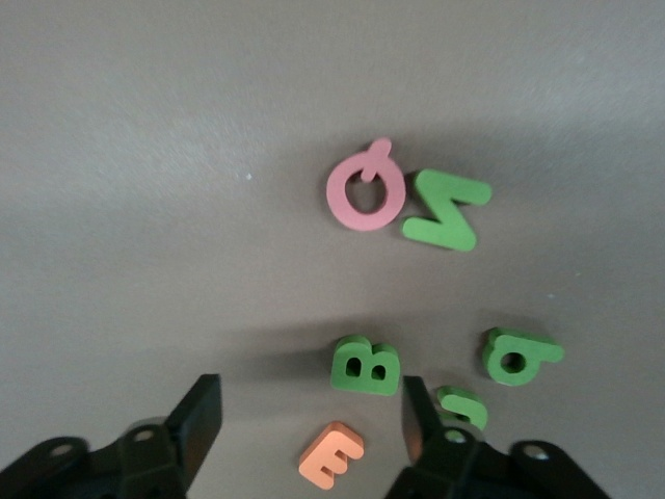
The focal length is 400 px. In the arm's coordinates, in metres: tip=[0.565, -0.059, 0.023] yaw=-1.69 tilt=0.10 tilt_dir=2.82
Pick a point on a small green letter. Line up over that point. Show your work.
Small green letter: at (366, 368)
Spot straight below the gripper: (315, 371)
Offset right in the image: about 0.024 m
Offset up in the image: about 0.005 m
Image right, in the arm's axes = (cos(yaw), sin(yaw)) = (cos(-1.69), sin(-1.69)) = (-0.119, -0.993)
Image up, in the arm's axes = (-sin(yaw), cos(yaw)) = (0.993, -0.119)
Move = offset right * image right + offset up * image up = 0.024 * (-0.119, -0.993) + 0.005 * (0.993, -0.119) = (0.002, -0.024) m
Target = tip + move = (0.565, -0.059) + (0.002, -0.024) = (0.567, -0.083) m
Distance to move = sqrt(0.002^2 + (-0.024)^2) = 0.024 m
Lined up already (within 0.02 m)? 0.024 >= 0.02, so no
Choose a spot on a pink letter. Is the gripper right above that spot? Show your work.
Pink letter: at (372, 163)
Spot straight below the gripper: (315, 371)
Offset right in the image: about 0.027 m
Offset up in the image: about 0.097 m
Image right, in the arm's axes = (cos(yaw), sin(yaw)) = (cos(-1.69), sin(-1.69)) = (-0.119, -0.993)
Image up, in the arm's axes = (-sin(yaw), cos(yaw)) = (0.993, -0.119)
Move = offset right * image right + offset up * image up = 0.027 * (-0.119, -0.993) + 0.097 * (0.993, -0.119) = (0.093, -0.038) m
Target = tip + move = (0.565, -0.059) + (0.093, -0.038) = (0.658, -0.097) m
Distance to move = sqrt(0.093^2 + (-0.038)^2) = 0.100 m
Lined up (within 0.02 m)? 0.100 >= 0.02, so no
